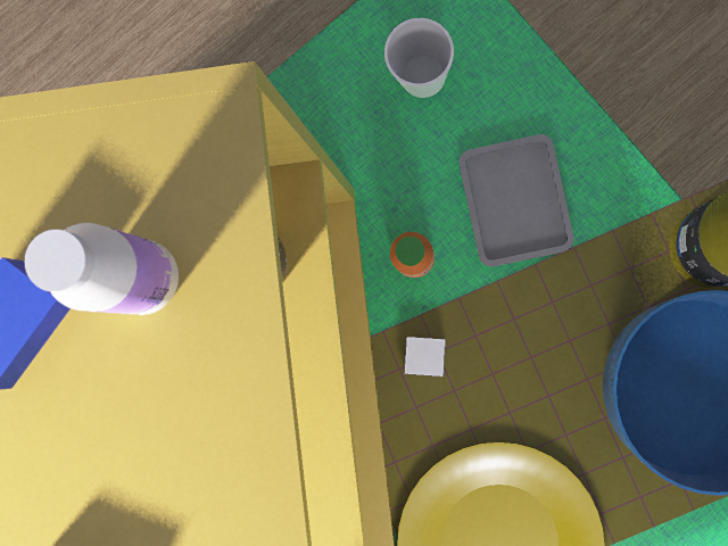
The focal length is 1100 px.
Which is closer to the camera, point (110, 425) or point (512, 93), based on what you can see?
point (110, 425)

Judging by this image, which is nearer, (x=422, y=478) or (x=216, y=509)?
(x=216, y=509)

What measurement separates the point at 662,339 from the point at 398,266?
0.300 m

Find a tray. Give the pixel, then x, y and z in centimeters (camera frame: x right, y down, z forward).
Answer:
(515, 200), at (16.8, -8.0, 122.0)

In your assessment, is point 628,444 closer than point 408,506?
Yes

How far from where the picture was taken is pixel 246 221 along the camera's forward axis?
667 millimetres

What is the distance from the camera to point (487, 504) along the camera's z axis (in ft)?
3.945

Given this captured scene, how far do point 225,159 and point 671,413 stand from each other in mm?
701

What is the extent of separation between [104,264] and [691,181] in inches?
61.96

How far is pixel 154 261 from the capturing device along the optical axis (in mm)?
620

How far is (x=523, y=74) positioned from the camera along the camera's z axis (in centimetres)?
123.2

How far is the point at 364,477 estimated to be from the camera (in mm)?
1207

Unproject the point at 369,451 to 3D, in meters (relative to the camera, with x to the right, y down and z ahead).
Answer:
(0.006, 0.195, 1.209)

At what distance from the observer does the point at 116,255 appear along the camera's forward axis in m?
0.563

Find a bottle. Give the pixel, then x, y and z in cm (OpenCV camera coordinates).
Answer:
(102, 270), at (-13.1, -0.1, 55.2)

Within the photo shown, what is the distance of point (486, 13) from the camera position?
4.068ft

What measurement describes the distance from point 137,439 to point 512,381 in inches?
24.55

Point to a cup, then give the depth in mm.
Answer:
[420,56], 1240 mm

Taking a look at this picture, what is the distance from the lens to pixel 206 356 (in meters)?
0.664

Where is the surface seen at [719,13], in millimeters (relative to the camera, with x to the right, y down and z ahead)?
(633, -463, 1961)
